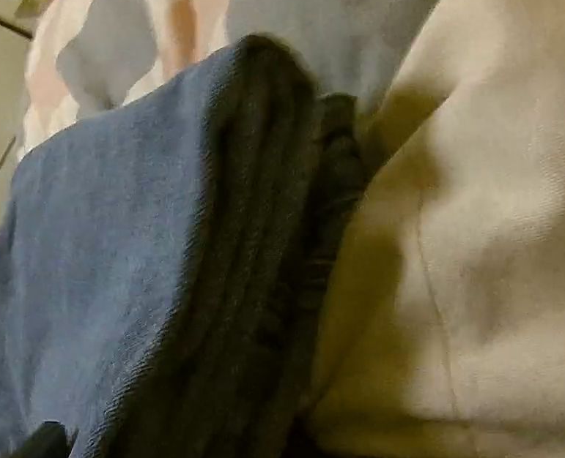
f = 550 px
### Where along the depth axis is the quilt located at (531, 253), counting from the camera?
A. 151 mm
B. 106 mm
B

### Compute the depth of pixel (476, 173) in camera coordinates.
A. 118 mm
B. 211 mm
A

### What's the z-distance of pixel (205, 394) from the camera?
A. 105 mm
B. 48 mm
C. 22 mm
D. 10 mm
A

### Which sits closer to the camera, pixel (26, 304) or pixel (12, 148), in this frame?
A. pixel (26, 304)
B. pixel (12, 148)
A

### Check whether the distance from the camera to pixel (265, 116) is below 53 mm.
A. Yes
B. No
B

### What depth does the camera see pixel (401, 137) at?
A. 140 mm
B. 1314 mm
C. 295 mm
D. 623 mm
A

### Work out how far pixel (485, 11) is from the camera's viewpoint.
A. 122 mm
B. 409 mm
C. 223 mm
A

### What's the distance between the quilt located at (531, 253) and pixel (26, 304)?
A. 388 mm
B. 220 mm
B

